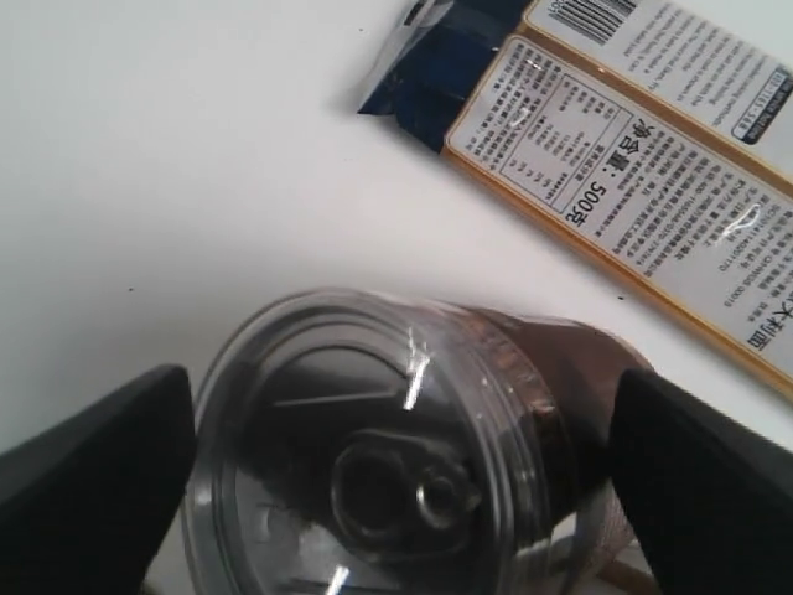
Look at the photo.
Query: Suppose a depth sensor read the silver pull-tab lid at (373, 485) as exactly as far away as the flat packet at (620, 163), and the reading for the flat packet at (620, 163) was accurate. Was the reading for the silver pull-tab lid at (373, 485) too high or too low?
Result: Too high
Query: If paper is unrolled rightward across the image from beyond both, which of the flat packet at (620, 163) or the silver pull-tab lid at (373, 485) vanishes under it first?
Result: The silver pull-tab lid
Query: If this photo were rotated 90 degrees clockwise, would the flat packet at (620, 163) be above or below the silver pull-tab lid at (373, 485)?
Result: Below
